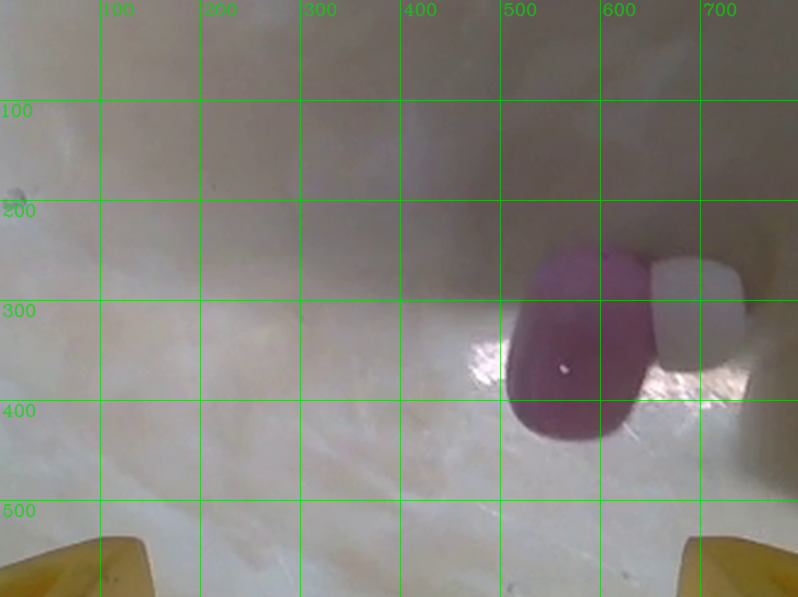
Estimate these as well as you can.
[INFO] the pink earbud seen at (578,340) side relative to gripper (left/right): right
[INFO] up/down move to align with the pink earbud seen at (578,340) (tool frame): up by 0.8 inches
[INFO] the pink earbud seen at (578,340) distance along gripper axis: 0.5 inches
